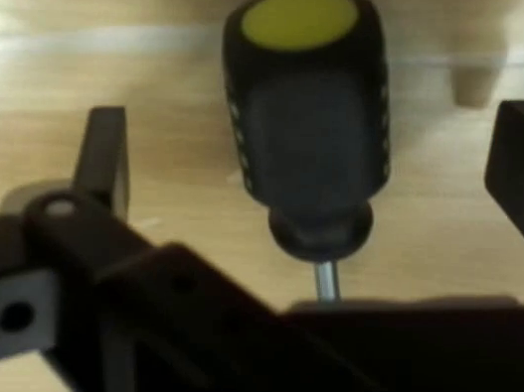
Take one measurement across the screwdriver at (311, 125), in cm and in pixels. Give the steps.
True span ≈ 3.1 cm
Opposite edges: (233, 135), (388, 116)
Span in the image = √((388 - 233)² + (135 - 116)²) = 156 px
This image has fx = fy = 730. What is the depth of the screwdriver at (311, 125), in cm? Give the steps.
Distance = focal length × true span / span in the image = 730 × 3.1 / 156 = 14.5 cm
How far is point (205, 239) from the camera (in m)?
0.195
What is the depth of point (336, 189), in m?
0.151
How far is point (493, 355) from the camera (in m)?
0.086
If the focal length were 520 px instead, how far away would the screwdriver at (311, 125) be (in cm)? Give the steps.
Distance = focal length × true span / span in the image = 520 × 3.1 / 156 = 10.3 cm
